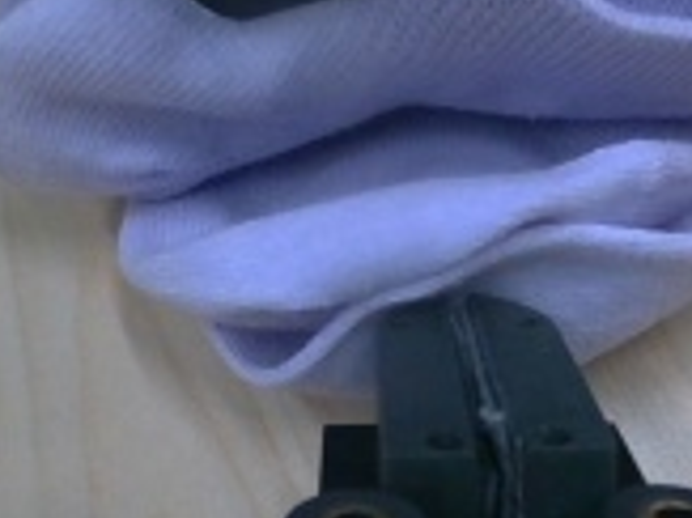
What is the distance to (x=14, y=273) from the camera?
13.3cm

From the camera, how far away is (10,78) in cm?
10.6

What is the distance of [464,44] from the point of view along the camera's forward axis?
0.09 metres

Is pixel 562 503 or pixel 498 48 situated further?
pixel 498 48

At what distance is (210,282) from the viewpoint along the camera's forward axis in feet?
0.29

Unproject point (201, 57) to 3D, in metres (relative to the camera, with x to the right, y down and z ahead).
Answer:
(-0.015, -0.021, 0.097)

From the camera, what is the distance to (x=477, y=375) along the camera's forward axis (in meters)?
0.08

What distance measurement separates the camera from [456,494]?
0.07 metres

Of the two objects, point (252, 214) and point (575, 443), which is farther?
point (252, 214)

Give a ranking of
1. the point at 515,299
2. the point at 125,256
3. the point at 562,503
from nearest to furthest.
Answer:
the point at 562,503 < the point at 515,299 < the point at 125,256

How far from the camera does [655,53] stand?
0.09 m

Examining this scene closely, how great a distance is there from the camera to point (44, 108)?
0.11 metres

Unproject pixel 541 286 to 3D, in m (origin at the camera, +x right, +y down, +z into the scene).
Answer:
(0.019, 0.003, 0.089)

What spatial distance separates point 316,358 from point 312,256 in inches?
0.41

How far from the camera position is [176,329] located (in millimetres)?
126

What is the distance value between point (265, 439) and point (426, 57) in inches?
2.01

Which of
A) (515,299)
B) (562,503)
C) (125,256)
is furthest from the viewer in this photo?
(125,256)

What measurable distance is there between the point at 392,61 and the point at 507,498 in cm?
4.7

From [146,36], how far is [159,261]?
0.02m

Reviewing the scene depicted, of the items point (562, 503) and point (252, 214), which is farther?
point (252, 214)

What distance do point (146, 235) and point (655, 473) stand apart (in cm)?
6.6

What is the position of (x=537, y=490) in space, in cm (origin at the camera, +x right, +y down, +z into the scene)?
(1.4, 1.7, 6.7)
